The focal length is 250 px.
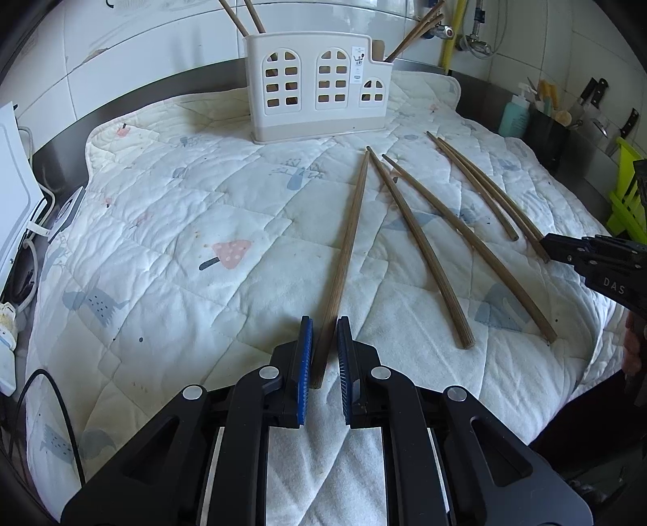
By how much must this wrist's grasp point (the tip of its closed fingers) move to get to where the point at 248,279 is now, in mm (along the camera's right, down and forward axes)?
(-46, -24, 14)

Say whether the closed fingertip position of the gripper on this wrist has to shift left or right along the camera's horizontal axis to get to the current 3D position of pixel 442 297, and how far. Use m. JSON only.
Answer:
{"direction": "right", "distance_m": 0.072}

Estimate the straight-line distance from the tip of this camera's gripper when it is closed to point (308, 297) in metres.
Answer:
0.019

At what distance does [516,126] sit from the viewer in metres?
0.388

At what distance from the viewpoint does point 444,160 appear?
26.6cm

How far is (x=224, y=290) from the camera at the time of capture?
139 millimetres

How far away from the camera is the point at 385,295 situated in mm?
141

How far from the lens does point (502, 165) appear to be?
283mm

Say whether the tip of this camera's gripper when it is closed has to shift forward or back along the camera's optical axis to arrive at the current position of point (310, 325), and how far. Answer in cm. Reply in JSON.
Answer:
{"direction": "back", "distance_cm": 1.8}

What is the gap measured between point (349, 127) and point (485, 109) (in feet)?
1.736

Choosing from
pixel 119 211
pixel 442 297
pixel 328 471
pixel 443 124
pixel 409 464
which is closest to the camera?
pixel 409 464

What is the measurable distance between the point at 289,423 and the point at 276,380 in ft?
0.050

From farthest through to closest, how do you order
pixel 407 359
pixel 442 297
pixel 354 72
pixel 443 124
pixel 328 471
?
pixel 443 124 → pixel 354 72 → pixel 442 297 → pixel 407 359 → pixel 328 471

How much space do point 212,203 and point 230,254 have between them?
0.068 metres

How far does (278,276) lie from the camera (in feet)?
0.482

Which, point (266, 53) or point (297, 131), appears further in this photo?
point (297, 131)

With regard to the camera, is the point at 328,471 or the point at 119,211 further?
the point at 119,211

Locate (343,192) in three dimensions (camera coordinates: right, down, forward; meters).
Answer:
(0.015, -0.058, 0.206)

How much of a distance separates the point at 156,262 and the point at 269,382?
0.441ft

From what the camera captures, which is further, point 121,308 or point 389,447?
point 121,308

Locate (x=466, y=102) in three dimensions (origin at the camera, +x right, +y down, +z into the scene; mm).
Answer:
(367, -417, 478)

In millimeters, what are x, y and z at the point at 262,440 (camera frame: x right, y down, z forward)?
(-17, 46, 51)

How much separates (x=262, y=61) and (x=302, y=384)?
0.295 meters

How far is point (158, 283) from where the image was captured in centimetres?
13.8

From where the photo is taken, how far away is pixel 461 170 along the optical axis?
0.253m

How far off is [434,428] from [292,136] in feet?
1.032

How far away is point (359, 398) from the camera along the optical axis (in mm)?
70
